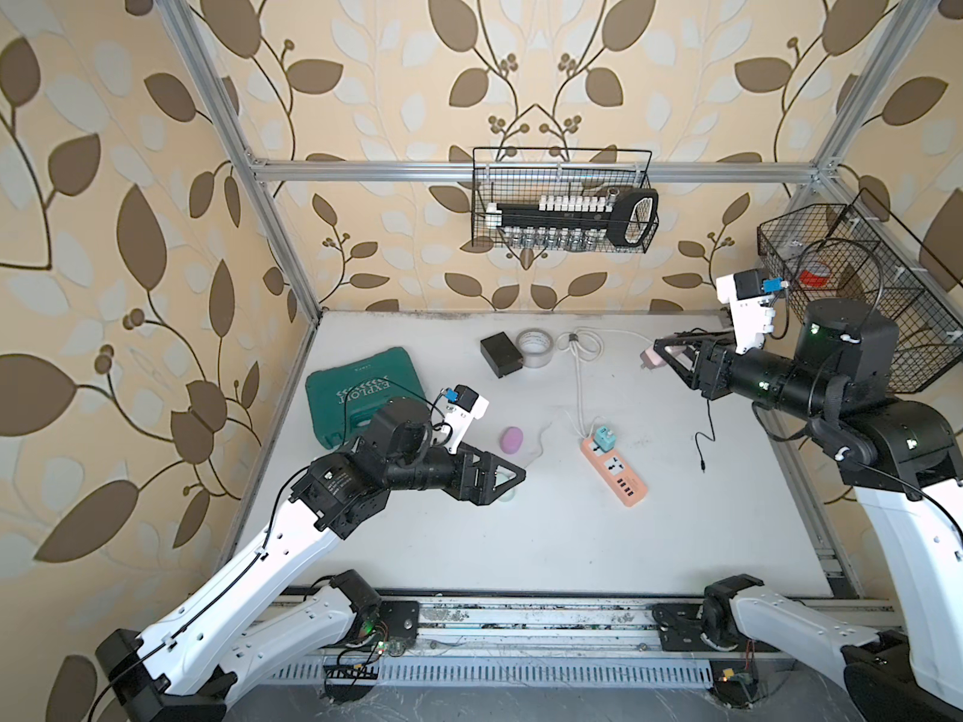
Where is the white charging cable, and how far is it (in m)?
(563, 423), 0.998 m
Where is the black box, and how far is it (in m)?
(505, 358), 1.079 m
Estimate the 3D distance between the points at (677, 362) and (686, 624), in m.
0.48
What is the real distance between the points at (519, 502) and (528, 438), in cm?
14.4
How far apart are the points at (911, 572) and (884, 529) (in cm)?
5.1
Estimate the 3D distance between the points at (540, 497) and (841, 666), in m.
0.52
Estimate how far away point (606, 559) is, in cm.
82.6
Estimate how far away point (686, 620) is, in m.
0.75
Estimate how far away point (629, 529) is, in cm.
88.5
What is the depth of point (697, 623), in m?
0.75
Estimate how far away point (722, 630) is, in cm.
66.4
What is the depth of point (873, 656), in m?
0.44
